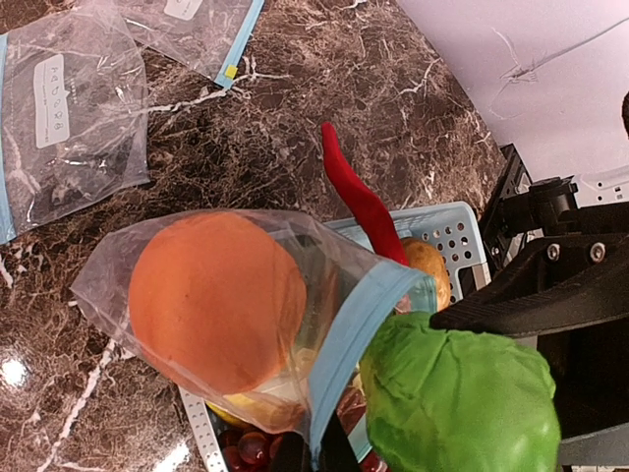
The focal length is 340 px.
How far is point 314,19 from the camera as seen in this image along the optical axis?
0.376 meters

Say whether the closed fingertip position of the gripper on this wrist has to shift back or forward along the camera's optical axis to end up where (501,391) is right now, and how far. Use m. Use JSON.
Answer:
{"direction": "back", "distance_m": 0.036}

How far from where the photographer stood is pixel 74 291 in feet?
0.649

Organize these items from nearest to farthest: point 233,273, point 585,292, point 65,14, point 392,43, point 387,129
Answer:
point 585,292, point 233,273, point 65,14, point 387,129, point 392,43

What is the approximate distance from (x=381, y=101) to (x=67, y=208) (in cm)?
37.0

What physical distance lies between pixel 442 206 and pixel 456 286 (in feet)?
0.321

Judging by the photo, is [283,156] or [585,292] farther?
[283,156]

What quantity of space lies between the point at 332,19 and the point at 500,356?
1.520ft

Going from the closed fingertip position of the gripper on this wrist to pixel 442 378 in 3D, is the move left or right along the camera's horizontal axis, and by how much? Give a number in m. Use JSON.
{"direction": "right", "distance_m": 0.029}

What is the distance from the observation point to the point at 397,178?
0.385 meters

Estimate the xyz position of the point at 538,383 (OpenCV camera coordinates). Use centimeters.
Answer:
(4.9, 3.1, 5.5)

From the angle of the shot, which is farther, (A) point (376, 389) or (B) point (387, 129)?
(B) point (387, 129)

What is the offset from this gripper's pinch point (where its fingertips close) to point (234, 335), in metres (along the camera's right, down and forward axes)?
(-0.026, -0.022, 0.013)

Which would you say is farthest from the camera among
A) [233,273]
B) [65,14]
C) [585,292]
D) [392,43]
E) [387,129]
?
[392,43]

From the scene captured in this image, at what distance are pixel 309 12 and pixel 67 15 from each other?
0.293m

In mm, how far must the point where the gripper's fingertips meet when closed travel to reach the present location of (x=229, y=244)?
65

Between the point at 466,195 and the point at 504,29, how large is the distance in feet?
1.144

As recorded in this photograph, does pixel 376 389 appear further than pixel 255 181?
No

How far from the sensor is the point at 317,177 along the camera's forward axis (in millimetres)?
327

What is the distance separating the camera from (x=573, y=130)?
1.653 feet

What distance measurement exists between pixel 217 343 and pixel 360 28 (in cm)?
47.4

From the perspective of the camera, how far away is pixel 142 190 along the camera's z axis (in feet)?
0.791

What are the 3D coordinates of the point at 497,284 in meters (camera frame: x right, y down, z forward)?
(0.062, 0.015, 0.097)

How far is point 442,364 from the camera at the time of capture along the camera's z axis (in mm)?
72

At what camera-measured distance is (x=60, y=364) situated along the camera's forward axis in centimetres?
18.5

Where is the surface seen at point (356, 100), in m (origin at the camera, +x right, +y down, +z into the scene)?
(0.060, -0.163, 0.379)

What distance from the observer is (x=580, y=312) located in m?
0.067
